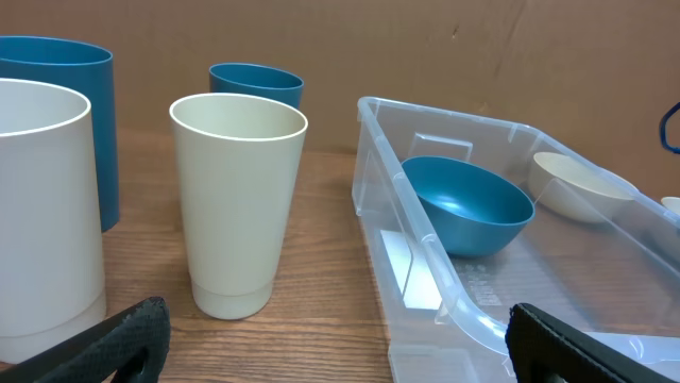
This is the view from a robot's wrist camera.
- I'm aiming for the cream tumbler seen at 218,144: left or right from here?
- Left!
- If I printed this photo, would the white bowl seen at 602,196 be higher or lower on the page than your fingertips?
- In the photo, the white bowl seen at 602,196 appears higher than the fingertips.
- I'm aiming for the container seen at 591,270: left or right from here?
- Right!
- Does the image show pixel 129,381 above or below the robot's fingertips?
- In the image, pixel 129,381 is below the robot's fingertips.
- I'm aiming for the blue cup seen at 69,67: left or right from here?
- Left!
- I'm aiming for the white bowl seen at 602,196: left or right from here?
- Right!
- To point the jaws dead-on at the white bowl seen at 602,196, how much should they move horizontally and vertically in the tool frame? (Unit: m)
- You'd move 0.288 meters right and 0.097 meters down.
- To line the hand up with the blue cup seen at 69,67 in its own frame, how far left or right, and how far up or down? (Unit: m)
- Go 0.204 meters left and 0.044 meters up.
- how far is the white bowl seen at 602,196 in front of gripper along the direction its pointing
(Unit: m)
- 0.266 meters more.
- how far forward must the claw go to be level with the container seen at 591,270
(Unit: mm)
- Around 232 millimeters to go.
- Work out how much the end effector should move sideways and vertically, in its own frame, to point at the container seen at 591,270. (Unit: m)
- You'd move 0.277 meters right and 0.171 meters down.
